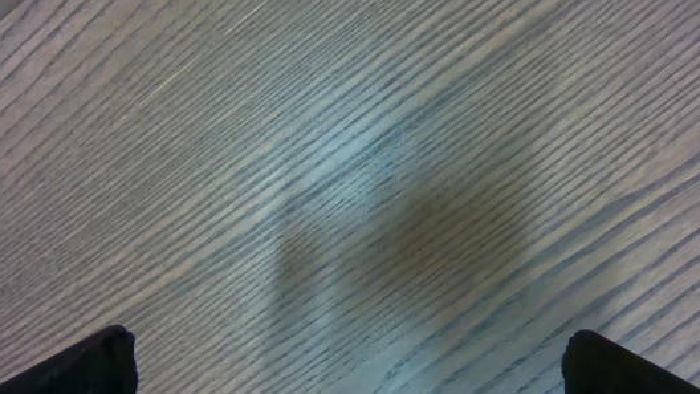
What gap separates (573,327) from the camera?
0.614 feet

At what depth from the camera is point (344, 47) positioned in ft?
0.652

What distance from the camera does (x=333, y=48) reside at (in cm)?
19.9

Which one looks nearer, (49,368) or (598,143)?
(49,368)

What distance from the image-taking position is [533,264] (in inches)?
7.43

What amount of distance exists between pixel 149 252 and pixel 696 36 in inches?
10.53

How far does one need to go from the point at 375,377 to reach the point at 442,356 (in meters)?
0.032

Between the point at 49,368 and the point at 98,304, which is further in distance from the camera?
the point at 98,304

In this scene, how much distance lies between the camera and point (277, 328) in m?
0.205

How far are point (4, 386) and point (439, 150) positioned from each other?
166 millimetres

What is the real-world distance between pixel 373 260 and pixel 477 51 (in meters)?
0.106

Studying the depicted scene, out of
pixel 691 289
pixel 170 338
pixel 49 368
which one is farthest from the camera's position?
pixel 170 338

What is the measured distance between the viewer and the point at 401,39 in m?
0.195

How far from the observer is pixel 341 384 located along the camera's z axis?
0.660 feet

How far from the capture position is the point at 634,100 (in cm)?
18.2

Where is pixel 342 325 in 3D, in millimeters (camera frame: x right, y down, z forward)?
(-3, 60, 201)

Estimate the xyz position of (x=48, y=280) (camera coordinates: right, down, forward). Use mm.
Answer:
(-153, 42, 221)

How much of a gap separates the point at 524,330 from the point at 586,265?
40mm

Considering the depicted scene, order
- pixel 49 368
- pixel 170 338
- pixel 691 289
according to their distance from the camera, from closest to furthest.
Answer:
pixel 49 368 < pixel 691 289 < pixel 170 338

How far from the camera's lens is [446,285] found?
0.194 meters

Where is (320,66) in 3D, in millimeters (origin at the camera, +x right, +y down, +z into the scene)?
(-14, -61, 200)

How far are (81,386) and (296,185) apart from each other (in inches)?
5.33
